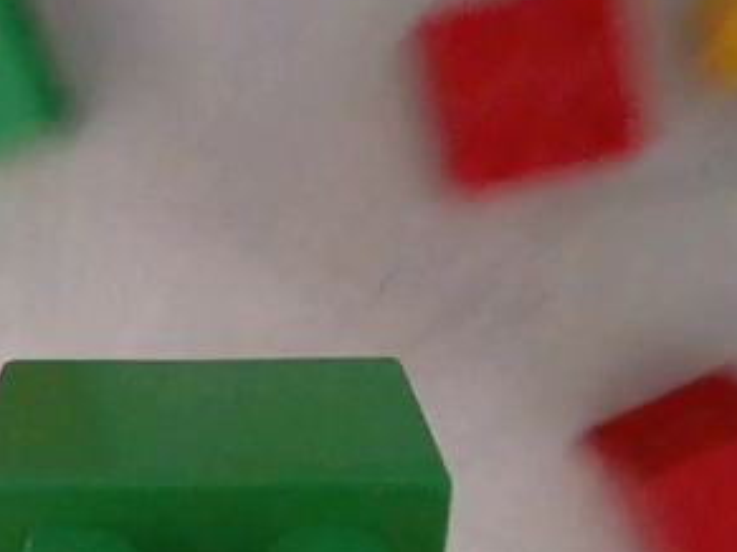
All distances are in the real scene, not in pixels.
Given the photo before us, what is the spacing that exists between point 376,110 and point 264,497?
0.133 m

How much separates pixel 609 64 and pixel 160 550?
0.436ft

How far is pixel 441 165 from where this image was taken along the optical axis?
17.6cm

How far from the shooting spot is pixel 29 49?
0.508ft

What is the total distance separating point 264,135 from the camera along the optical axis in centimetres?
18.5

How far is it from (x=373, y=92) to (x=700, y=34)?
55 mm

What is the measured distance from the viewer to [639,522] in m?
0.182

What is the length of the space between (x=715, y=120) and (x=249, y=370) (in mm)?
141

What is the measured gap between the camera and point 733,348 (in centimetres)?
20.0

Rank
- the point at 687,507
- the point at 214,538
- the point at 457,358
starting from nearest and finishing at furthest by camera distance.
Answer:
the point at 214,538 → the point at 687,507 → the point at 457,358

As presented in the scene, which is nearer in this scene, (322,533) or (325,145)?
(322,533)

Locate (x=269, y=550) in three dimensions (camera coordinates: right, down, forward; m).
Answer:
(-0.006, 0.018, 0.062)

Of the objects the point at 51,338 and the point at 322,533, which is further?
the point at 51,338

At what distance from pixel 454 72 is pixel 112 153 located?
62mm

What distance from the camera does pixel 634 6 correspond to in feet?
0.627

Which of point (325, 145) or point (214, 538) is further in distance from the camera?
point (325, 145)

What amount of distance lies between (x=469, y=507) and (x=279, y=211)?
6.8cm

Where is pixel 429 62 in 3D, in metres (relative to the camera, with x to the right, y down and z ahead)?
(0.009, -0.035, 0.171)

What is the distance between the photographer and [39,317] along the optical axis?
0.597ft

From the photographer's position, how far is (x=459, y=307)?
19.2 centimetres

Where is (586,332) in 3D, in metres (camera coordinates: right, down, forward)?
(0.040, 0.011, 0.196)

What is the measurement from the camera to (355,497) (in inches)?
2.47

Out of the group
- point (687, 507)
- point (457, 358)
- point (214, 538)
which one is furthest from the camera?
point (457, 358)
